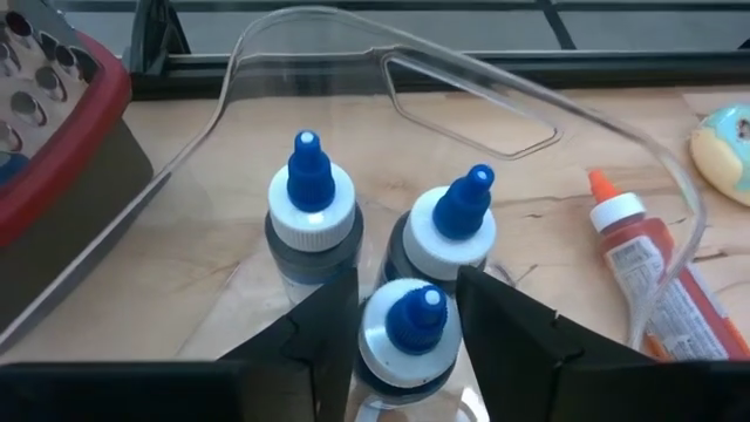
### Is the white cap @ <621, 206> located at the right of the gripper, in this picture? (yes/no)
Yes

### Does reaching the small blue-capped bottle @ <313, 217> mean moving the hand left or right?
Left

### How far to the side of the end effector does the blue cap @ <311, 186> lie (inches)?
1 in left

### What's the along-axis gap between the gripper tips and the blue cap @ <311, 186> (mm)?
5 mm

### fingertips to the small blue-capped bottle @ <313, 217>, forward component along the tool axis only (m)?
0.01 m

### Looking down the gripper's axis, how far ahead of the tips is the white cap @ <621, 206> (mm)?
108 mm

